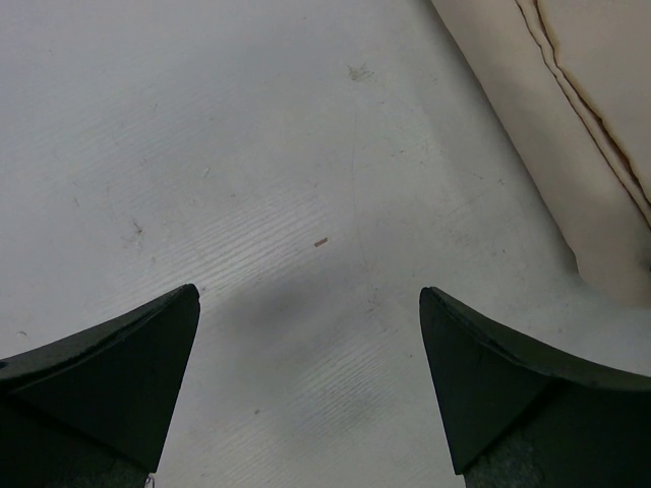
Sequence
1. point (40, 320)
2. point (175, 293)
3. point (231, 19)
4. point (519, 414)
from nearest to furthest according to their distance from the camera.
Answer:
point (519, 414) < point (175, 293) < point (40, 320) < point (231, 19)

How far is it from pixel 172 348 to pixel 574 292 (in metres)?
0.302

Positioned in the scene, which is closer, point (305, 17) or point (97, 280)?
point (97, 280)

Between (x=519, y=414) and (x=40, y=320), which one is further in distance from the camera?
(x=40, y=320)

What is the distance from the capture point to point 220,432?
0.867ft

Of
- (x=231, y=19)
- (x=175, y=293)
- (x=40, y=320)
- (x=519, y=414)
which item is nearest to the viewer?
(x=519, y=414)

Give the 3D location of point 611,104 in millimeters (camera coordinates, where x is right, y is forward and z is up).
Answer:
(191, 262, 96)

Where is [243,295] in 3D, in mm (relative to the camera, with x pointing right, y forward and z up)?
(-54, 273, -32)

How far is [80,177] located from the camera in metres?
0.265

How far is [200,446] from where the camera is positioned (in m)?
0.262

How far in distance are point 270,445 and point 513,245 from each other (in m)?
0.228

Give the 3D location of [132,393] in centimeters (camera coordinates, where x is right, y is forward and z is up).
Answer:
(-4.8, 9.9, -3.6)

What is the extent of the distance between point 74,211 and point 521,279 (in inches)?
12.63

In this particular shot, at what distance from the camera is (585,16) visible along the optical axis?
274mm

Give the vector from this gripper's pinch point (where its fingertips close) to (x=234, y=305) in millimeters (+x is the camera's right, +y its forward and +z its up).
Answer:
(-55, 122, -22)

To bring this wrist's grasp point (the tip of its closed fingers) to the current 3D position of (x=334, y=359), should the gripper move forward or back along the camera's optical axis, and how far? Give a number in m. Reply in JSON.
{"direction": "forward", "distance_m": 0.128}

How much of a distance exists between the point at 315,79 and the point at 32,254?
226mm

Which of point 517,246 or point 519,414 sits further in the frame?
point 517,246

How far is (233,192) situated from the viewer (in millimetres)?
277

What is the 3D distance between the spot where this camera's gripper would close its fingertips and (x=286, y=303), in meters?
0.130

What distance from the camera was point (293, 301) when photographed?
0.909ft

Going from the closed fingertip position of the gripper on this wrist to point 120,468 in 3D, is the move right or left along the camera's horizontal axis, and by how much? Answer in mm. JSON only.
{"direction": "left", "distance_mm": 43}

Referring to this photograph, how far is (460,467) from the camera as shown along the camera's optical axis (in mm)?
108

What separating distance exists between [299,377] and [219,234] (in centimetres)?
11.2

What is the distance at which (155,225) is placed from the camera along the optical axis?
0.882ft

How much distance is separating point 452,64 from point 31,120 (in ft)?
0.993

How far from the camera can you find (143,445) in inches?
4.14
